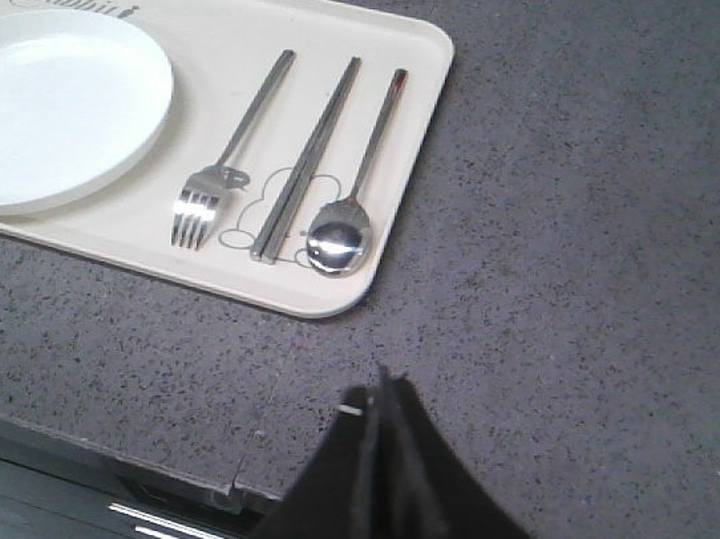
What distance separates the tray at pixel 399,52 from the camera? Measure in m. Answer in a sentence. In camera coordinates, the tray at pixel 399,52 has a depth of 0.482 m.
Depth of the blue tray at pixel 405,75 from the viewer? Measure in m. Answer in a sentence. I can't see the blue tray here.
